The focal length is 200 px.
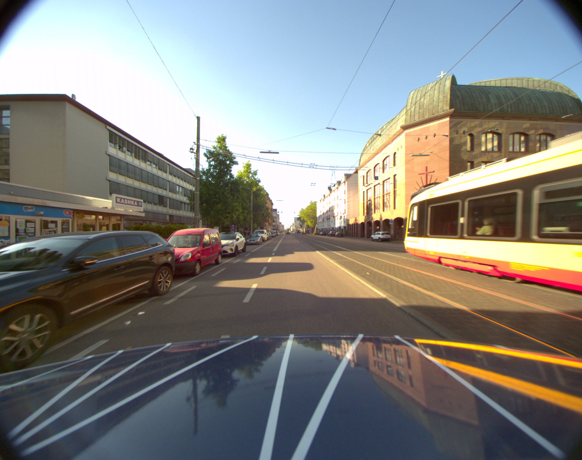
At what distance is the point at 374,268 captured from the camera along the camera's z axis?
8319 millimetres

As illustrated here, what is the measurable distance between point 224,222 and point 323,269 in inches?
999

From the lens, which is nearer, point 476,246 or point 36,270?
point 36,270

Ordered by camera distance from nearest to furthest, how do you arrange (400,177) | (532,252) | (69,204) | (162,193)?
1. (532,252)
2. (69,204)
3. (400,177)
4. (162,193)

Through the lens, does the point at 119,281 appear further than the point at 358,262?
No

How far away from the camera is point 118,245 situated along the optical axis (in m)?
4.26

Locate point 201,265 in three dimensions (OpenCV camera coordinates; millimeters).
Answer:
(-3490, 1274, 7919)

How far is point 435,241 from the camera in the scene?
25.8ft

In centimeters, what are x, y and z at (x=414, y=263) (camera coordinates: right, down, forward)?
(568, 144, 951)

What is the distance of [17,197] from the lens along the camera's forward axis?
1053cm

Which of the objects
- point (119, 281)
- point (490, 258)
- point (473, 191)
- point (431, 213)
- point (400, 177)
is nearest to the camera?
point (119, 281)

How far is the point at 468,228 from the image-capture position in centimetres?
652

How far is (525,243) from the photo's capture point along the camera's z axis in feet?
16.0

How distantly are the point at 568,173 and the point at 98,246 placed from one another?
368 inches

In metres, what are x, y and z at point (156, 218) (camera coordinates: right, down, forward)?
(-23.96, -2.44, 36.12)

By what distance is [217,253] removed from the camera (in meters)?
9.80

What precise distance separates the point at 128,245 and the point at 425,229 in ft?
35.0

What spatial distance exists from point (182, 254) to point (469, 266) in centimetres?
959

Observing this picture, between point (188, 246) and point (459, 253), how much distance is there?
10519 millimetres

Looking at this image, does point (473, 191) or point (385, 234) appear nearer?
point (473, 191)

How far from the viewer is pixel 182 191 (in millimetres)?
45630

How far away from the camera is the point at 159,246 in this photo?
17.9 ft

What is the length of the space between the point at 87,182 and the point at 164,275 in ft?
93.0
